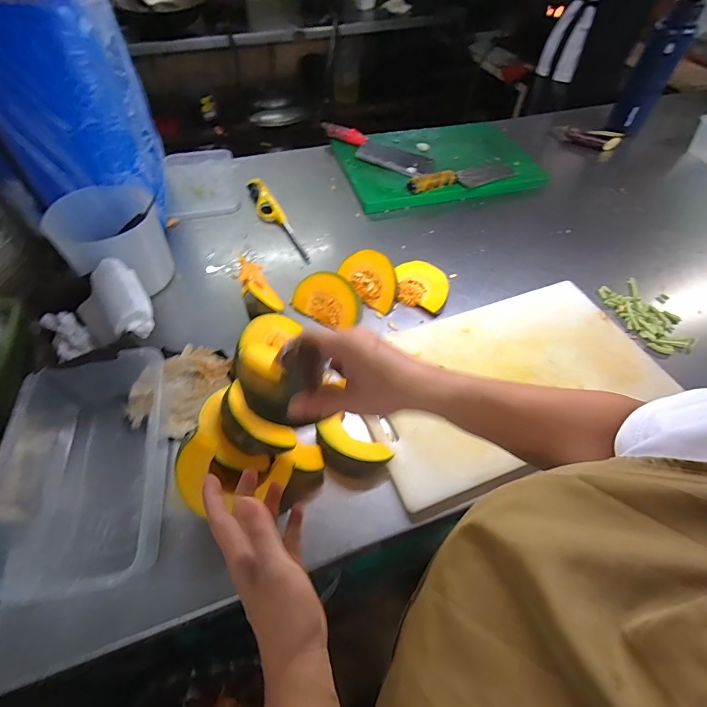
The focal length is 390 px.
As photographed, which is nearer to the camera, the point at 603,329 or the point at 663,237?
the point at 603,329

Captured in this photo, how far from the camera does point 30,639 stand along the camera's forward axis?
0.389 meters

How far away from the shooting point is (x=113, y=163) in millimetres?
628

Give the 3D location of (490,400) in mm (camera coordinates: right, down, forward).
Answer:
(113, 39, 322)

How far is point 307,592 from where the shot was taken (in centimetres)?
26.5

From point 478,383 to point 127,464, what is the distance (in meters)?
0.460

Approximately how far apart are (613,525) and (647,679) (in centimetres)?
7.4

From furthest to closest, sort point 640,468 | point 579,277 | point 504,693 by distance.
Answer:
point 579,277, point 640,468, point 504,693

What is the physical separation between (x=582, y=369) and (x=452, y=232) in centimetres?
37.8

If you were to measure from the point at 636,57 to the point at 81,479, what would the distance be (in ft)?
8.299

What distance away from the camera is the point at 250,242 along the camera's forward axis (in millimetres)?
785

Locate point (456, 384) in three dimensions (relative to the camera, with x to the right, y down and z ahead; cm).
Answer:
(8.6, 2.6, 32.6)

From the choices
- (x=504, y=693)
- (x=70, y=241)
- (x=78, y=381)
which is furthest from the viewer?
(x=70, y=241)

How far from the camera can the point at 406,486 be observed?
0.478 meters

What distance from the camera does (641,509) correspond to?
20.3 centimetres

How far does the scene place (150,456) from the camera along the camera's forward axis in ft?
1.540

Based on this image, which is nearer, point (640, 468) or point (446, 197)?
point (640, 468)

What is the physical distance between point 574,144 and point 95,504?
1371mm

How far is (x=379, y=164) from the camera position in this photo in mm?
922

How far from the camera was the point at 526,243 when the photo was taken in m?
0.801

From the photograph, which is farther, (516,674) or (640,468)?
(640,468)

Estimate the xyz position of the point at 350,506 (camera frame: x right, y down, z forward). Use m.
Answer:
(-0.004, 0.185, 0.469)

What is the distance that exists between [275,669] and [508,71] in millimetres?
2954
